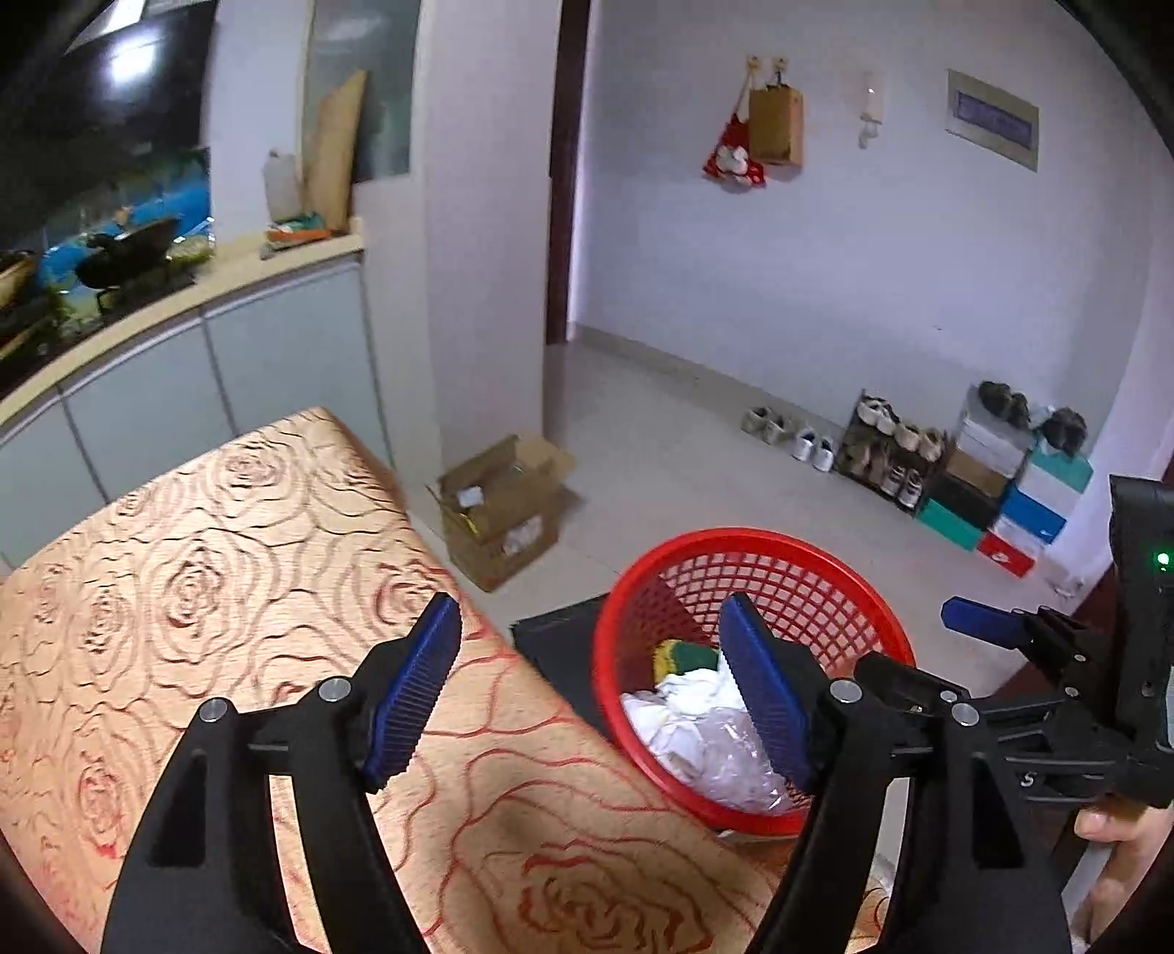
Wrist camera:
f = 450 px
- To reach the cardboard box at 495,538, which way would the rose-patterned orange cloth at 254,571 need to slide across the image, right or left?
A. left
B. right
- B
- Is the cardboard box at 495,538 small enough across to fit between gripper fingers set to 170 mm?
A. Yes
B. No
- B
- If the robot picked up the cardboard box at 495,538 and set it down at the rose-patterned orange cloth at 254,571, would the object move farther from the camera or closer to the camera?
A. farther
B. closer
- B
